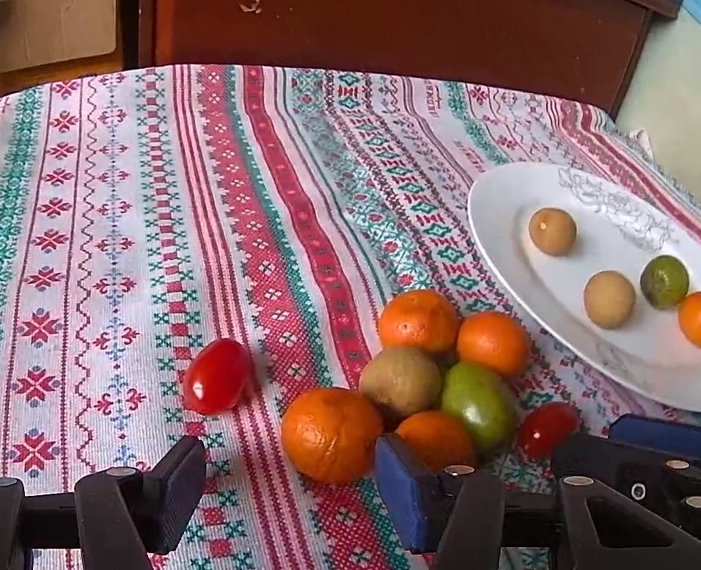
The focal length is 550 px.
The actual distance between the tablecloth seen at (88, 263) and the surface at (323, 314) is close to one hundred eight millimetres.
The scene depth at the surface at (240, 298) is two hundred thirty millimetres.
Relative to the camera, the tablecloth seen at (88, 263) is deeper than the surface at (339, 548) by sixty-nine millimetres.
From where the picture was taken, the surface at (323, 314) is about two hundred twenty-seven millimetres away.
Checking the surface at (625, 342) against the surface at (185, 349), the one with less depth is the surface at (185, 349).
